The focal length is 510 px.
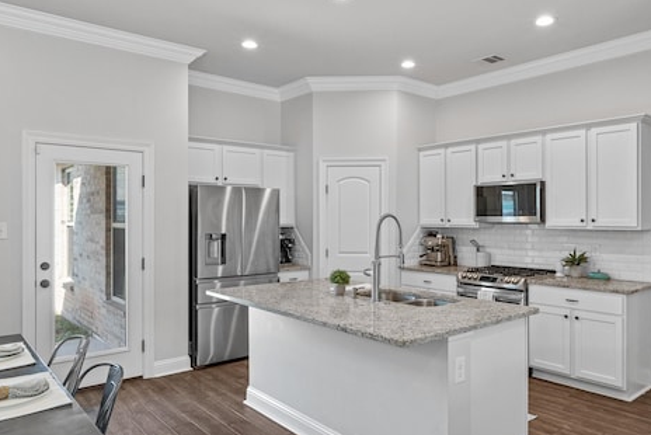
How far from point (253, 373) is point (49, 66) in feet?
9.56

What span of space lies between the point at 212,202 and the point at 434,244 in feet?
8.02

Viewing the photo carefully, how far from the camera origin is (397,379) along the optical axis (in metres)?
2.70

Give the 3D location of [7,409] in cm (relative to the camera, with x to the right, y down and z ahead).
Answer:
(-109, 66, 187)

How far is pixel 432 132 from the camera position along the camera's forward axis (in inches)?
240

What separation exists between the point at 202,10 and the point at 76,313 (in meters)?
2.64

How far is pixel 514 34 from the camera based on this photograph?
14.0ft

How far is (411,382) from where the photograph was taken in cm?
262

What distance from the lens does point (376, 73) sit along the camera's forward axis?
18.2 feet

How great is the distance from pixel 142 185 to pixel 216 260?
0.98m

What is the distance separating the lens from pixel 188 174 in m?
5.22

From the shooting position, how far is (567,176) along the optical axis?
445cm

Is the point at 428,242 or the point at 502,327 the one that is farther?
the point at 428,242

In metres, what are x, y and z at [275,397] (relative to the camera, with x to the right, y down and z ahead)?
(-0.35, 1.29, 3.70)

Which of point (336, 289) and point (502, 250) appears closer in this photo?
point (336, 289)

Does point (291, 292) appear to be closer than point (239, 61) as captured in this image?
Yes

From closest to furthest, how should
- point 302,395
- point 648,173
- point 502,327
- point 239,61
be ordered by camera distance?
point 502,327 → point 302,395 → point 648,173 → point 239,61

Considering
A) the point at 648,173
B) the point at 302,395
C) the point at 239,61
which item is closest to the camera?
the point at 302,395

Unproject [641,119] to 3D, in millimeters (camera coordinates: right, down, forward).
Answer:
(2562, -790, 3956)

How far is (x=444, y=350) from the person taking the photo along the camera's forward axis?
7.94 ft

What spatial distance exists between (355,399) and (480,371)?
768 millimetres

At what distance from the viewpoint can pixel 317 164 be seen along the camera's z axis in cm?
579

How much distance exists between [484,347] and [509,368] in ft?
0.97
